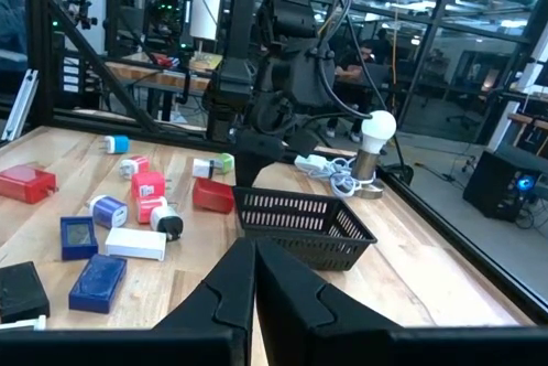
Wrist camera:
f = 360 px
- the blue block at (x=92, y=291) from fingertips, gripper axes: left by 5.0 inches / down by 4.9 inches / forward by 6.4 inches
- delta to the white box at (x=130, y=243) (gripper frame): left by 4.5 inches / down by 4.8 inches / forward by 9.6 inches
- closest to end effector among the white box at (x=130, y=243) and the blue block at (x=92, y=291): the blue block
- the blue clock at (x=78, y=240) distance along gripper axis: 9.3 inches
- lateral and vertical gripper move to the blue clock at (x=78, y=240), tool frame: left by 6.6 inches / down by 4.6 inches
